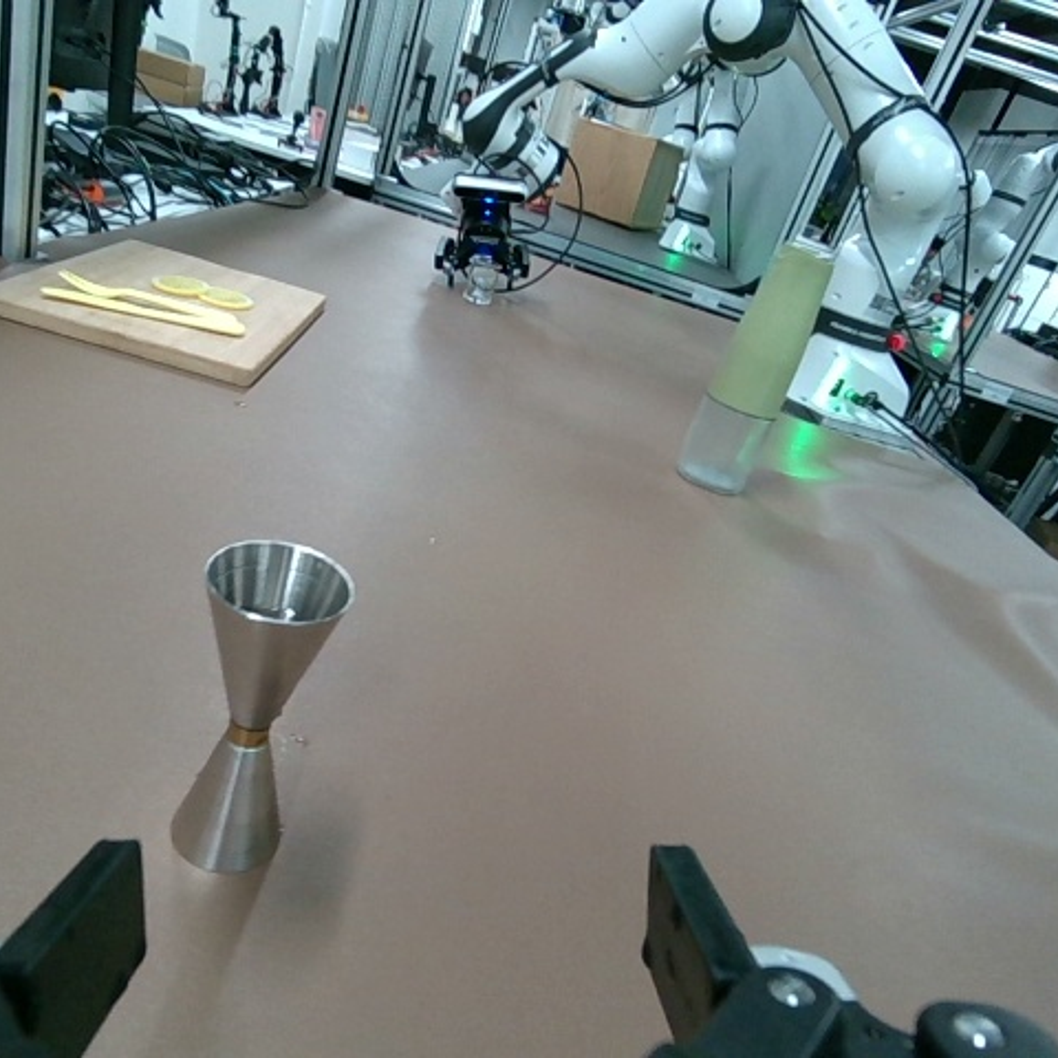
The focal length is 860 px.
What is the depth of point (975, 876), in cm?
42.8
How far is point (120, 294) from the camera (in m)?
0.780
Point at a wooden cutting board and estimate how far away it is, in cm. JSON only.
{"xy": [281, 314], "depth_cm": 89.7}
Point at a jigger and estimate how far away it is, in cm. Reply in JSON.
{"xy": [276, 594], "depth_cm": 28.9}
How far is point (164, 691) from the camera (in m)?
0.384
